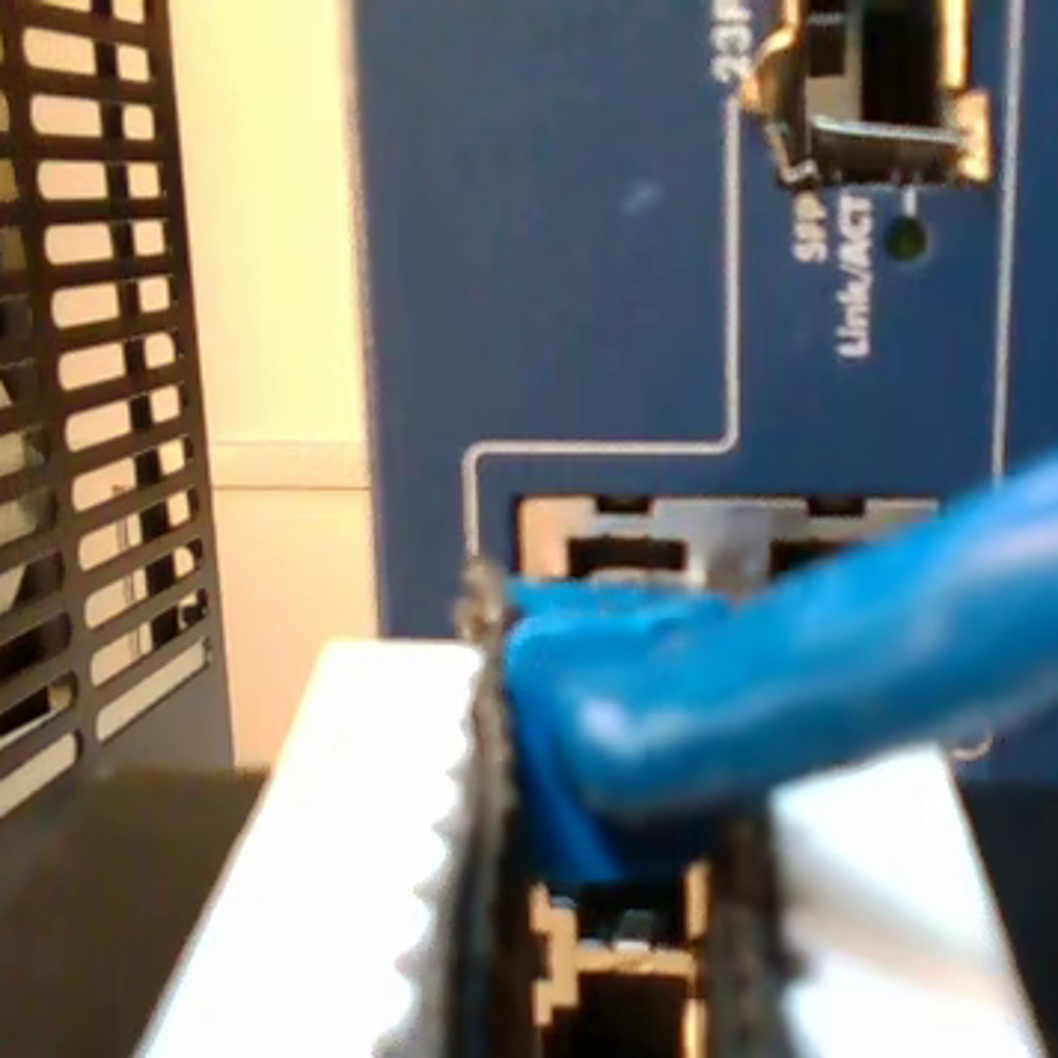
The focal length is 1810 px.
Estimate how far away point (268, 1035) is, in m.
0.073
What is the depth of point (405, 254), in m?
0.111
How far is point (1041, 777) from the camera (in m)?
0.116
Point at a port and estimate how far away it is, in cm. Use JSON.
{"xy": [860, 90], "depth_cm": 10.6}
